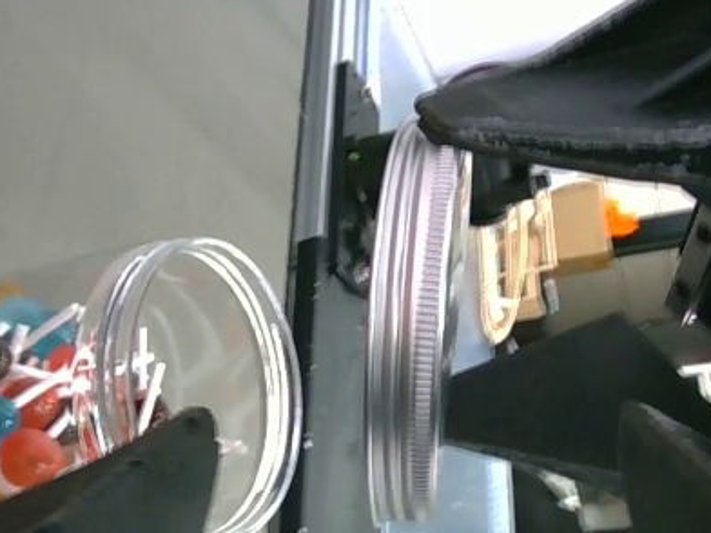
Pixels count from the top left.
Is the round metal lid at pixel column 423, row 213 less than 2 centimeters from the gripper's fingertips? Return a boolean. False
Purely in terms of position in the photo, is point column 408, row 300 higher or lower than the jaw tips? Higher
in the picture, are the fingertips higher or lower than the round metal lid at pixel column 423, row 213 Lower
